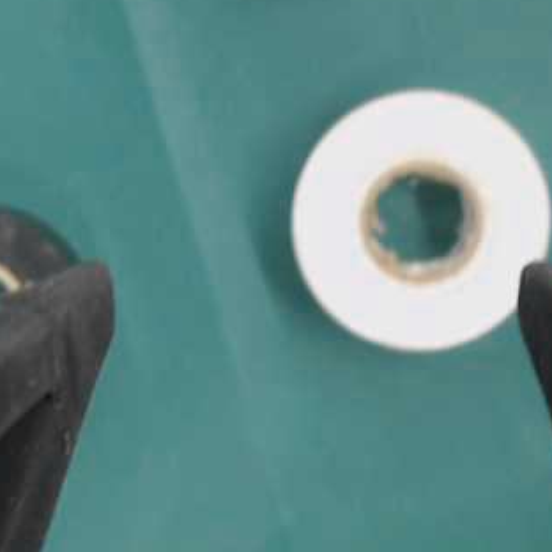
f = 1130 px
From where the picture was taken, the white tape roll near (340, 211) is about 13.3 inches away.
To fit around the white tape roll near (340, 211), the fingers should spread 3.1 inches.
